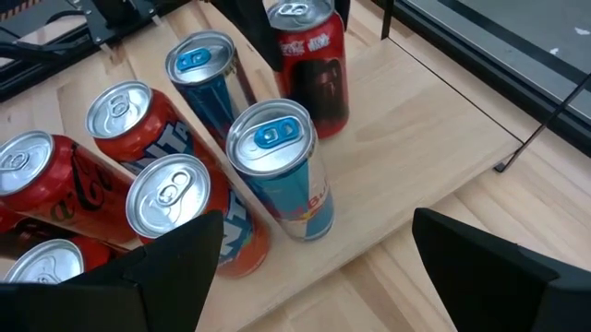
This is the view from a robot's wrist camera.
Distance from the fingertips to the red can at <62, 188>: 20.9 centimetres.
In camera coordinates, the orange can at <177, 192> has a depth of 17.8 centimetres.
